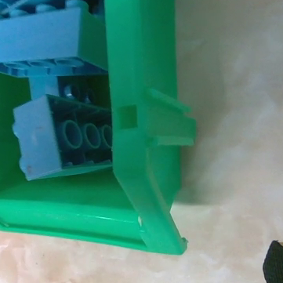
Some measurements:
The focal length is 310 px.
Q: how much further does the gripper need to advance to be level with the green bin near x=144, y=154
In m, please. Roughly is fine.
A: ~0.01 m
